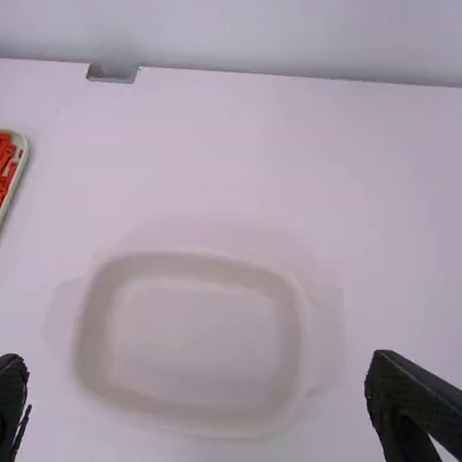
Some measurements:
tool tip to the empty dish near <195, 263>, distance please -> 25.1 cm
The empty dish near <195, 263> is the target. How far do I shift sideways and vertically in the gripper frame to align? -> left 0.3 cm; down 10.1 cm
